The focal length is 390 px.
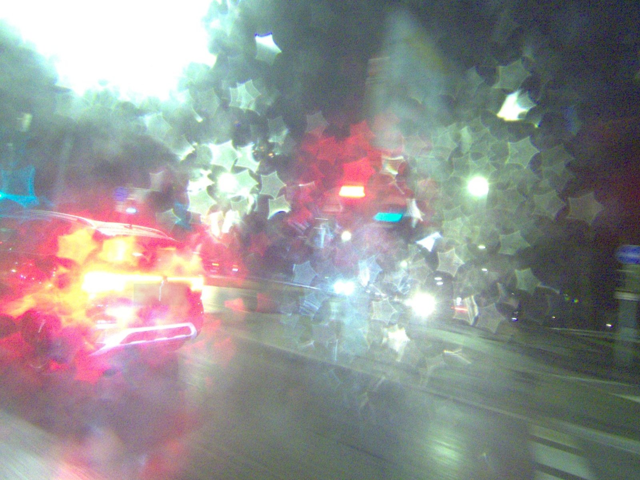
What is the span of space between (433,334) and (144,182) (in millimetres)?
12706

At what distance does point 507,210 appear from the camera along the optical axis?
27940mm

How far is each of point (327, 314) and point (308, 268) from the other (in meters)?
64.5

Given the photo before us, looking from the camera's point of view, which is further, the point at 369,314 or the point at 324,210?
the point at 369,314

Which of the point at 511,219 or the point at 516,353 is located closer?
the point at 516,353

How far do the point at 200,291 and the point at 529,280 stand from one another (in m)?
41.9

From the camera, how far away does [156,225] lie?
4.67 m

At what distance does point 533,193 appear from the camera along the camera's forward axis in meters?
27.7

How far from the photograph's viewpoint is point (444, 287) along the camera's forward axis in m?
7.69

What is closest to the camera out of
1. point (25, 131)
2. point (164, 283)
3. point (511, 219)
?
point (164, 283)

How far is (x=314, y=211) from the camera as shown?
37.8 ft

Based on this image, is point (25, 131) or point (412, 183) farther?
point (25, 131)

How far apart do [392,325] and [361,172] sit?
6.95 m

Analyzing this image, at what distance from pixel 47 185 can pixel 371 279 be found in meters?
12.0

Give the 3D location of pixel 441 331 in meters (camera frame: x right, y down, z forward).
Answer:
(4.35, 3.15, 13.96)

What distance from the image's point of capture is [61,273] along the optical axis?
3.77 m

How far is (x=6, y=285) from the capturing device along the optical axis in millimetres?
4142

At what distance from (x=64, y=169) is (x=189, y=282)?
1179cm

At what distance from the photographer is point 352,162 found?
6.86 metres

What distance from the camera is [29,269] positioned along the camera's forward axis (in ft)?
13.2

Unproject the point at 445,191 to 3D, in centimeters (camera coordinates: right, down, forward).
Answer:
(245, -92, 771)

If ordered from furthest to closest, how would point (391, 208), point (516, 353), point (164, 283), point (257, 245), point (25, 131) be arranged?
1. point (257, 245)
2. point (25, 131)
3. point (516, 353)
4. point (391, 208)
5. point (164, 283)

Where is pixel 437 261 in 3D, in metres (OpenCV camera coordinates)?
(2.30, 0.40, 7.73)
